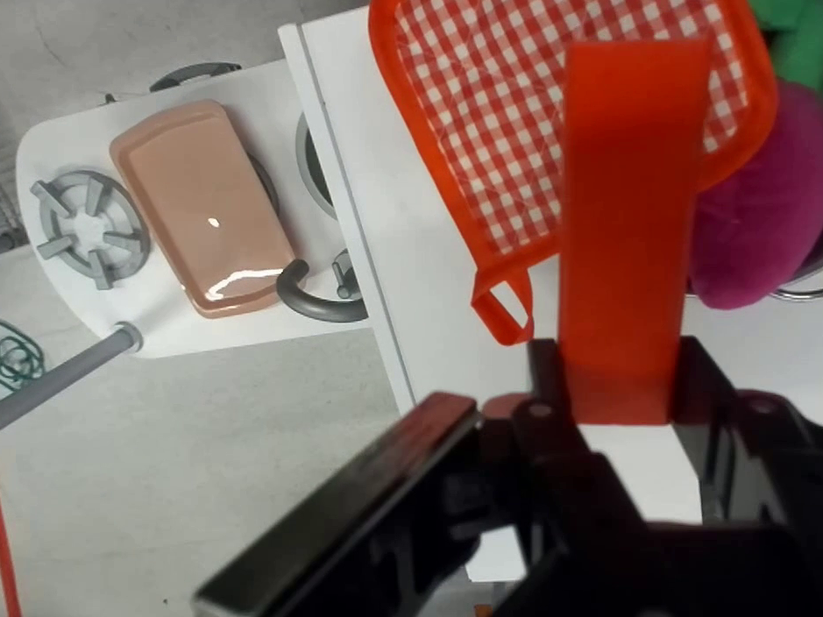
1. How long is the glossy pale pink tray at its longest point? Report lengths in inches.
8.8 inches
